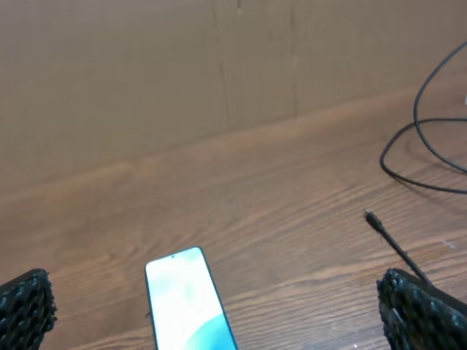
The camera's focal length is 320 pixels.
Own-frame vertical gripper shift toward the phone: down
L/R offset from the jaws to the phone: left by 1.7 cm
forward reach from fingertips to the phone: 15.4 cm
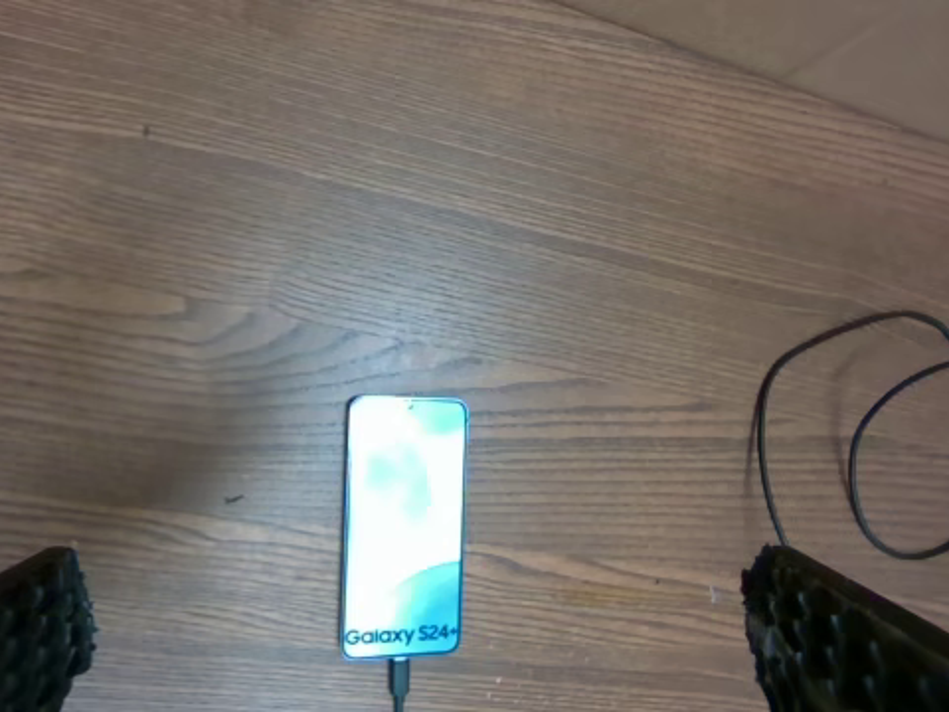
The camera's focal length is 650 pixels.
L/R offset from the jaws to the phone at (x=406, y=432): right by 0.6 cm
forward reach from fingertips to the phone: 26.1 cm
